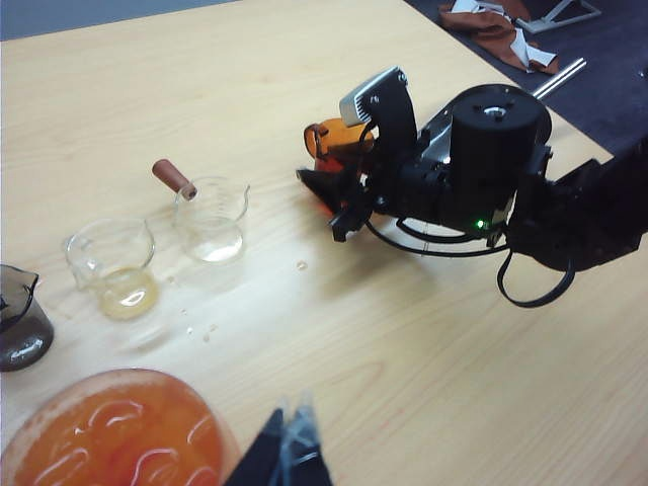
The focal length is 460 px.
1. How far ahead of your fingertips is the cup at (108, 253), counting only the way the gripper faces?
287 millimeters.
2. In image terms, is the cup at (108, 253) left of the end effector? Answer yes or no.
Yes.
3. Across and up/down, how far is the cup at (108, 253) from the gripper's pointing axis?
191 millimeters to the left and 126 millimeters down.
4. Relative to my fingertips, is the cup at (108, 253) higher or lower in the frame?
Higher.
